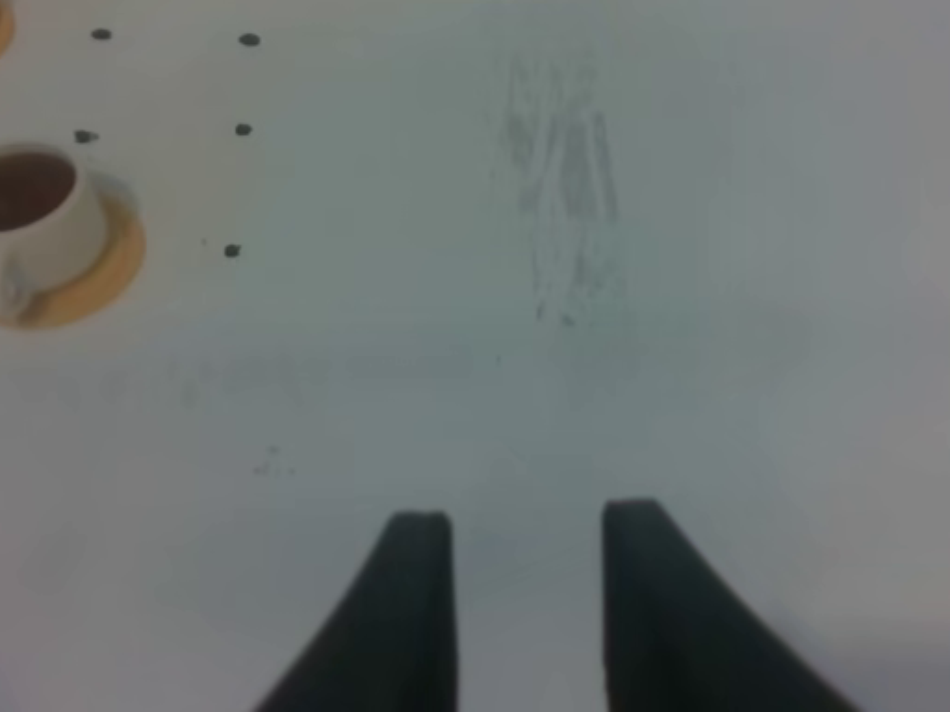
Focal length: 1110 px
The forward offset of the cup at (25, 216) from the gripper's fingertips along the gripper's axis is 32 cm.
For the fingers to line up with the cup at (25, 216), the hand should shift 18 cm left.
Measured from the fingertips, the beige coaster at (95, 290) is 36 cm away.
